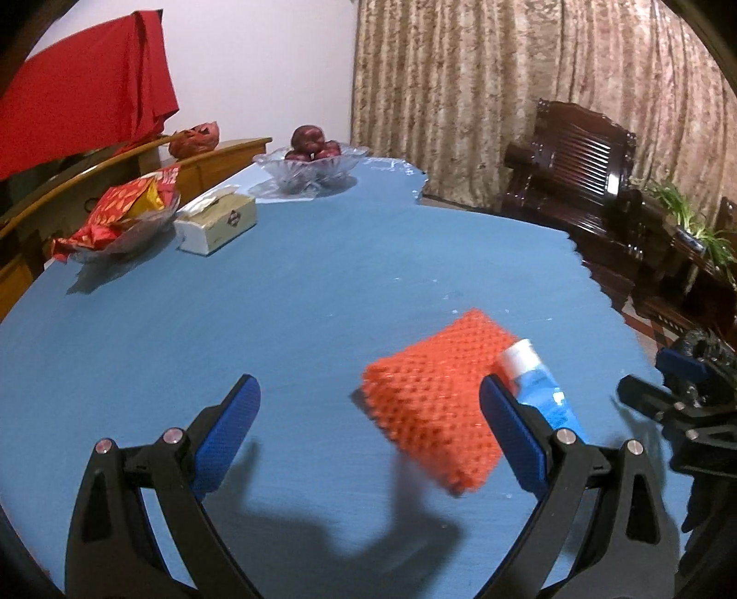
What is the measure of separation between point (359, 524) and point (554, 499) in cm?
13.0

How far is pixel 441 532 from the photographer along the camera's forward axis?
0.401ft

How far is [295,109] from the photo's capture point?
1.641 metres

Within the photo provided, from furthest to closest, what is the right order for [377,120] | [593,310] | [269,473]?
[377,120] > [593,310] > [269,473]

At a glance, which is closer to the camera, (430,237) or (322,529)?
(322,529)

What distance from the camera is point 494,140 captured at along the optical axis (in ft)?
5.542

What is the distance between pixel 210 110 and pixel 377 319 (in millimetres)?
1664

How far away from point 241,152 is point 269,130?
624mm

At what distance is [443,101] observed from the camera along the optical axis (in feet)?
5.581

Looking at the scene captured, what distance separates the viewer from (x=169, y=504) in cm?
3.9

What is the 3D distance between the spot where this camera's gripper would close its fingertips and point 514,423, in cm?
7.0

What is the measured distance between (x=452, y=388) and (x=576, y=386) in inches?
5.42

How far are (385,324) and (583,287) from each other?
307 mm

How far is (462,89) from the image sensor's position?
5.164 ft

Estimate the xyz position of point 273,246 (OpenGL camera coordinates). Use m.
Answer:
(-0.139, 0.081, -0.385)

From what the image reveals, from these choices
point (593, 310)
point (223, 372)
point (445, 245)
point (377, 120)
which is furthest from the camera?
point (377, 120)

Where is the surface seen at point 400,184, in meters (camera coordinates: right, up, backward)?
(0.077, 0.296, -0.664)

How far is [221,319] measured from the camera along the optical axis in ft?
0.867

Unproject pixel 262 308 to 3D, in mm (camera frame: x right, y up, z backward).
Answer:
(-112, -6, -279)

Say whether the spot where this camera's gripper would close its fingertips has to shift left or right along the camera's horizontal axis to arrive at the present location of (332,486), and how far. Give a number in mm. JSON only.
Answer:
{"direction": "left", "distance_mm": 23}

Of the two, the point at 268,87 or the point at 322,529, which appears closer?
the point at 322,529

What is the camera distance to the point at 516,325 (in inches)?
10.39

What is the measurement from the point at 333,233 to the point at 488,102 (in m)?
1.976

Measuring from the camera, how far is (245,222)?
41.4 cm

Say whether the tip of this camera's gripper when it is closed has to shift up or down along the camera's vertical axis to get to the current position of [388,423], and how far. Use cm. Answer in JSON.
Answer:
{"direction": "down", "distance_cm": 4.3}

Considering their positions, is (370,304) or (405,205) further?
(405,205)

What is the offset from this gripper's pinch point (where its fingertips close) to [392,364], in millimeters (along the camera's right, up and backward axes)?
(14, -4, -45)
